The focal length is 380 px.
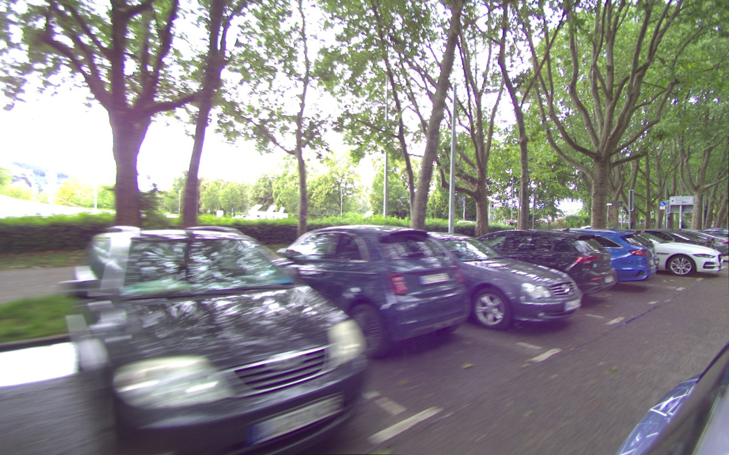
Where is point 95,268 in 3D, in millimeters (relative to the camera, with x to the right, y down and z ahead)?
(-3004, 497, 4293)

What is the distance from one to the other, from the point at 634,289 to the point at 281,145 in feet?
52.9

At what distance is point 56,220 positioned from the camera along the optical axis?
11947 millimetres

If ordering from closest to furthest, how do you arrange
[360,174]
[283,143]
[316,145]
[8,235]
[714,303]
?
[714,303], [8,235], [283,143], [316,145], [360,174]

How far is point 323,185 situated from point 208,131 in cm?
6673

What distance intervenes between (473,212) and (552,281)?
134 ft

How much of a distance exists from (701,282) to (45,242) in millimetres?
18916

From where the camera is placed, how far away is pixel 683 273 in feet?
38.3

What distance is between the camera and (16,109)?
1424 centimetres

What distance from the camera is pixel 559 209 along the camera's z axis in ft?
145

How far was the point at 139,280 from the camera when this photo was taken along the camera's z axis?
3.73 meters

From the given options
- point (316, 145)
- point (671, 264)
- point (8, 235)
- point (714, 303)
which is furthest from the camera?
point (316, 145)

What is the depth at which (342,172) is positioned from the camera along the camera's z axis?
2775 inches

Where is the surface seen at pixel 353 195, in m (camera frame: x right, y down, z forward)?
(-1.17, -5.13, 72.32)

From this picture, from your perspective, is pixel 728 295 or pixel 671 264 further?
pixel 671 264

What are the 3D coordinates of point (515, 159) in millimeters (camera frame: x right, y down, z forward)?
(11558, -4549, 27993)

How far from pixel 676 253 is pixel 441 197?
120 ft

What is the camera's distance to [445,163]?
2418 cm

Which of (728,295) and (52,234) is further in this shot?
(52,234)

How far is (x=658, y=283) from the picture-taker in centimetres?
971

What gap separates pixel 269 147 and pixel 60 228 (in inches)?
389

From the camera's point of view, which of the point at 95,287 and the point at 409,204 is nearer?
the point at 95,287

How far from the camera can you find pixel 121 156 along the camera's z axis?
1165cm
